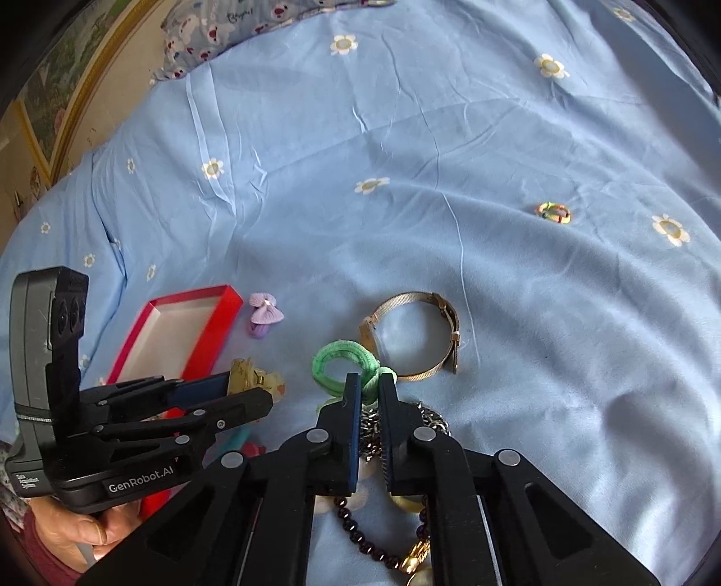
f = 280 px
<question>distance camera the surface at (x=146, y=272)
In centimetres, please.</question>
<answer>55.5 centimetres</answer>
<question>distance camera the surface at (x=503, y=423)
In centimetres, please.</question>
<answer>11.6 centimetres</answer>
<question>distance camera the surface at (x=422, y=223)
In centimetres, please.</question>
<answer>22.9 centimetres</answer>
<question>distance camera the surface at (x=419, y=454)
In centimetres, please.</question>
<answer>7.0 centimetres</answer>
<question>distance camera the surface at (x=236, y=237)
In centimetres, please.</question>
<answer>41.2 centimetres</answer>
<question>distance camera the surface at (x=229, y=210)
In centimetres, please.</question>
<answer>44.7 centimetres</answer>
